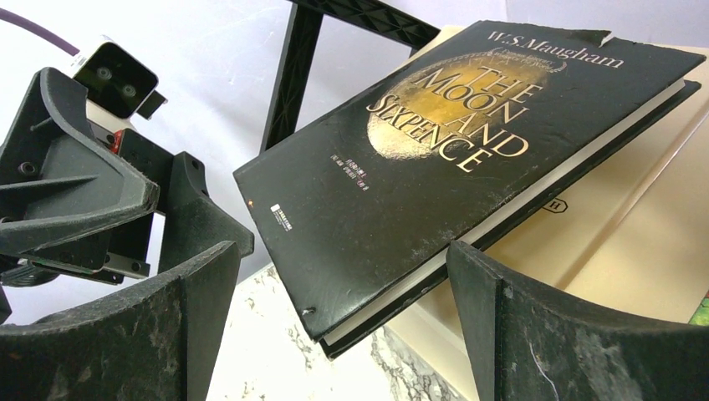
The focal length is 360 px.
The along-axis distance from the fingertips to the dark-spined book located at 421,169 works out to 4 cm.
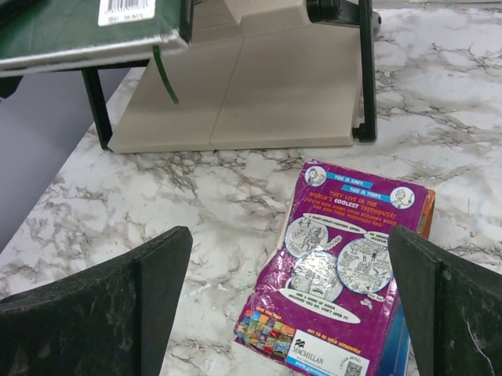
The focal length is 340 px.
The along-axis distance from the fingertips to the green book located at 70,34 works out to 11 cm.
